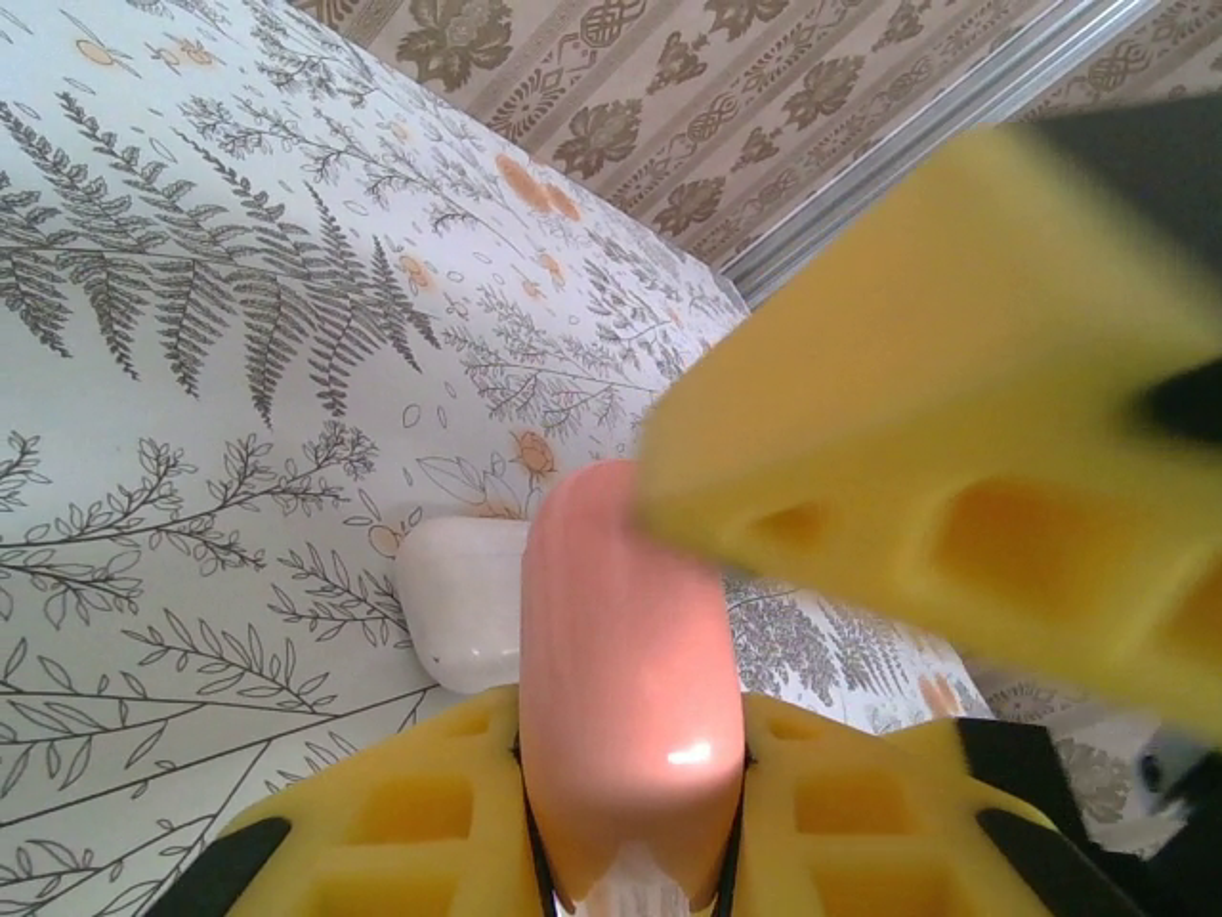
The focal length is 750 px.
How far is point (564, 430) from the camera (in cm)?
29.6
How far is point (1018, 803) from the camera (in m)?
0.063
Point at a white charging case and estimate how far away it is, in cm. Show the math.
Location: (455, 564)
Edge pixels: (452, 690), (463, 518)
Size in pixels = sqrt((463 - 452)**2 + (690 - 518)**2) = 172 px
True size ~ 4.1 cm
Distance = focal length * true size / size in pixels = 750 * 4.1 / 172 = 17.9 cm
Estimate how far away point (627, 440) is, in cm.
33.6
